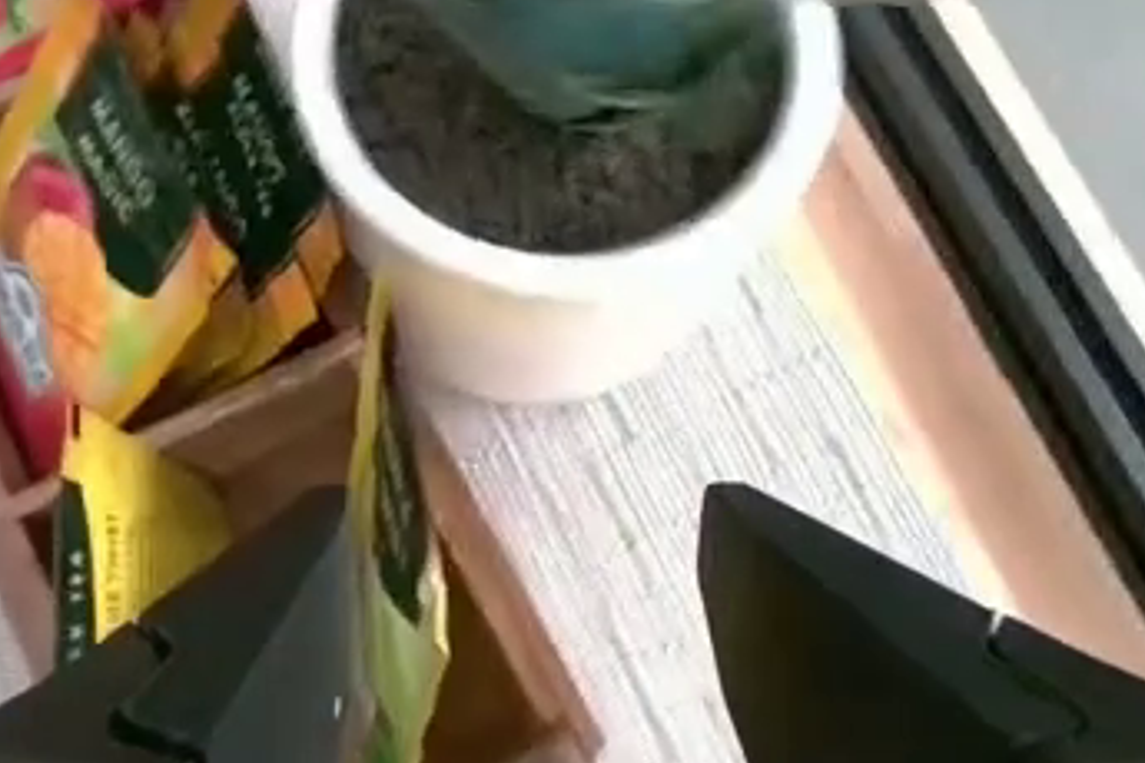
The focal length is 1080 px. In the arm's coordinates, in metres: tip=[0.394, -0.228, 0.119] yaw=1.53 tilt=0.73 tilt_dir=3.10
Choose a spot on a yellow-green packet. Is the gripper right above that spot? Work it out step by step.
Yellow-green packet: pixel (399, 575)
Spot straight below the gripper: (504, 615)
Error right in the picture ≈ -0.016 m
Error up in the picture ≈ 0.001 m
Picture right, in the arm's axes = (cos(yaw), sin(yaw)) = (cos(1.53), sin(1.53)) = (0.041, 0.999)
Picture up, in the arm's axes = (-sin(yaw), cos(yaw)) = (-0.999, 0.041)
Move = error right · picture right + error up · picture up = -0.016 · (0.041, 0.999) + 0.001 · (-0.999, 0.041) = (-0.002, -0.016) m
Goal = tip + move = (0.394, -0.228) + (-0.002, -0.016) = (0.392, -0.244) m
Distance to move = √((-0.002)² + (-0.016)²) = 0.016 m
Lined up (within 0.02 m)? 0.016 < 0.02, so yes
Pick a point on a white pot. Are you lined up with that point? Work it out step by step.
White pot: pixel (559, 210)
Spot straight below the gripper: (504, 615)
Error right in the picture ≈ 0.008 m
Error up in the picture ≈ 0.062 m
Picture right, in the arm's axes = (cos(yaw), sin(yaw)) = (cos(1.53), sin(1.53)) = (0.041, 0.999)
Picture up, in the arm's axes = (-sin(yaw), cos(yaw)) = (-0.999, 0.041)
Move = error right · picture right + error up · picture up = 0.008 · (0.041, 0.999) + 0.062 · (-0.999, 0.041) = (-0.062, 0.011) m
Goal = tip + move = (0.394, -0.228) + (-0.062, 0.011) = (0.332, -0.217) m
Distance to move = √((-0.062)² + 0.011²) = 0.063 m
Lined up (within 0.02 m)? 0.063 ≥ 0.02, so no
